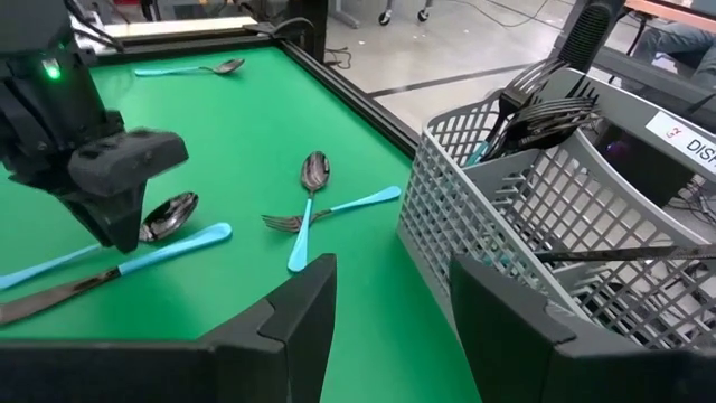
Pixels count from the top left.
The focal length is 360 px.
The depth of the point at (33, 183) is 10 inches.
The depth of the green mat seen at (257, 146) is 19 inches.
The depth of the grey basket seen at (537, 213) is 13 inches.
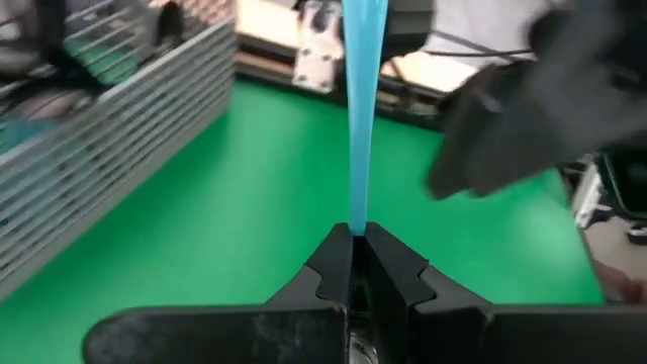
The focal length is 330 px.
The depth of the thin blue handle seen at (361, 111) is 3 inches.
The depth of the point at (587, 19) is 4 inches.
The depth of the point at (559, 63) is 4 inches.
